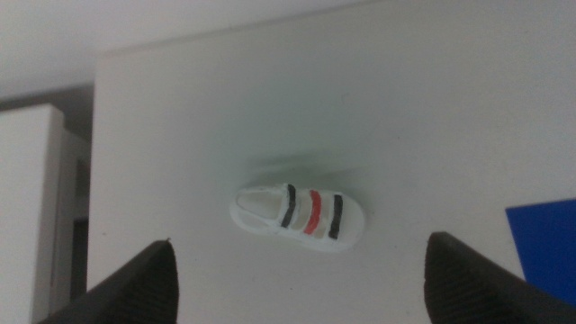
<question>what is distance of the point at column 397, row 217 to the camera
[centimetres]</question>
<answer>It's about 38.7 centimetres away.</answer>
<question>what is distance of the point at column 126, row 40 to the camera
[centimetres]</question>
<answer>It's about 47.5 centimetres away.</answer>
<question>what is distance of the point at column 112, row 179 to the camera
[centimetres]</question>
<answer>It's about 44.4 centimetres away.</answer>
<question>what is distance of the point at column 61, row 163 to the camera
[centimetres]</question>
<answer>It's about 49.5 centimetres away.</answer>
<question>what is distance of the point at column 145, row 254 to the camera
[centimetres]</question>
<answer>It's about 10.5 centimetres away.</answer>
